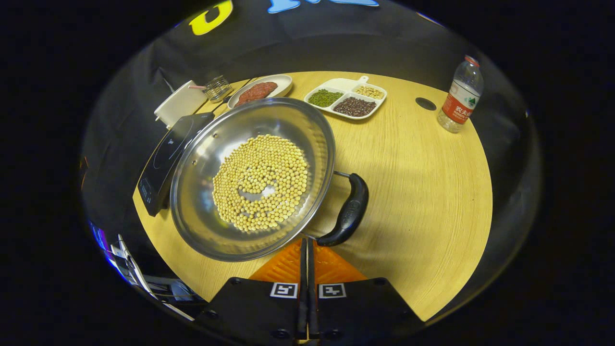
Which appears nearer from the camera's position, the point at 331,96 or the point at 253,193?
the point at 253,193

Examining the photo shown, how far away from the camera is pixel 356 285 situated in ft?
0.198

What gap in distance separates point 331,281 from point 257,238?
131 mm

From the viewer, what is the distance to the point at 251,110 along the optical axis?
0.239m

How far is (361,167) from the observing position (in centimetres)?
20.6

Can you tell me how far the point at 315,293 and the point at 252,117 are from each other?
0.948 feet

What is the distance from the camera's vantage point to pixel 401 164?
191 millimetres

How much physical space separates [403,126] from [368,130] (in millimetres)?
69

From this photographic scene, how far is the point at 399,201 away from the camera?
0.558 ft

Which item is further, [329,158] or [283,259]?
[329,158]

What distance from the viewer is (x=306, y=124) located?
204 mm

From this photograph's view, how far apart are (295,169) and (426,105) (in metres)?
0.331

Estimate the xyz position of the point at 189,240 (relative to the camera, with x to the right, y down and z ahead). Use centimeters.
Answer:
(-16.1, 9.6, 14.3)

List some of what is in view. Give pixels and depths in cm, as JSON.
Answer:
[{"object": "wooden table", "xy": [423, 191], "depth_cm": 16.5}]

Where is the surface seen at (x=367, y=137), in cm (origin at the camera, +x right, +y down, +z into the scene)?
(9.4, -7.1, 22.7)

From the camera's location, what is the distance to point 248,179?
0.750 feet

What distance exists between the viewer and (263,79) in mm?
399

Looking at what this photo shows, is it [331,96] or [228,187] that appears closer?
[228,187]
